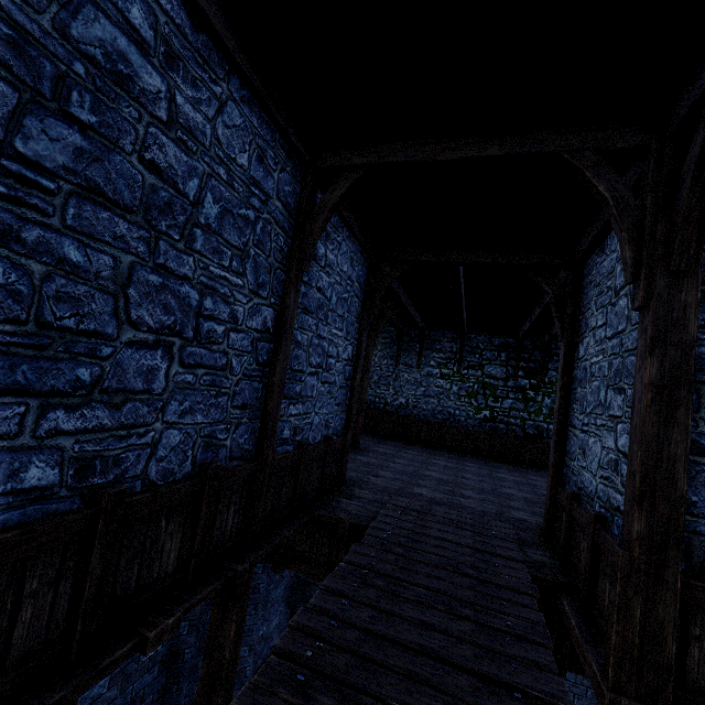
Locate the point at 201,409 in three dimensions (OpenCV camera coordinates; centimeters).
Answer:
(-143, 53, 332)

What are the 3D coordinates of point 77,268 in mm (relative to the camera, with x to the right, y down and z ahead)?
(-1699, -521, 2180)

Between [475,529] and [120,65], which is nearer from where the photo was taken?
[120,65]

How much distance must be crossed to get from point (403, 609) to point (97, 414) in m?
2.97

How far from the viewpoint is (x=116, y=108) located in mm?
2285

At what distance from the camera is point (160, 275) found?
2738mm

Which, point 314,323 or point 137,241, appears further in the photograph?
point 314,323

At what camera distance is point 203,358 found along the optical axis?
327 centimetres

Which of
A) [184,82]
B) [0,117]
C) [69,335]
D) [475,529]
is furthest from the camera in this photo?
[475,529]

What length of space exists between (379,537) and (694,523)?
315cm

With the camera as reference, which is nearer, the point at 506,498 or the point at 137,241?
the point at 137,241

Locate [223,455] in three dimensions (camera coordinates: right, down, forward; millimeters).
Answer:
(-1357, 1080, 3695)

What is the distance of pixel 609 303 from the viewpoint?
4703mm

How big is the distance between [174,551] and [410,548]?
274cm

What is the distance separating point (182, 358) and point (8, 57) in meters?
2.00

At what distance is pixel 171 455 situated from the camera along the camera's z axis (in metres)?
3.04

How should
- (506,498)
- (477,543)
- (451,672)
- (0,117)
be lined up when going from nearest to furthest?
(0,117) → (451,672) → (477,543) → (506,498)

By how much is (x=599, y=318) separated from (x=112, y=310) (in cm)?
579

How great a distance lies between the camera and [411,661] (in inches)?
100

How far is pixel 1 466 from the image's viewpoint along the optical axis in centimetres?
193

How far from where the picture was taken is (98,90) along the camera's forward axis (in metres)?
2.18

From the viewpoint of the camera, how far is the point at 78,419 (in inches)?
90.0

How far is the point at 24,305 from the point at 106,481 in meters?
1.31
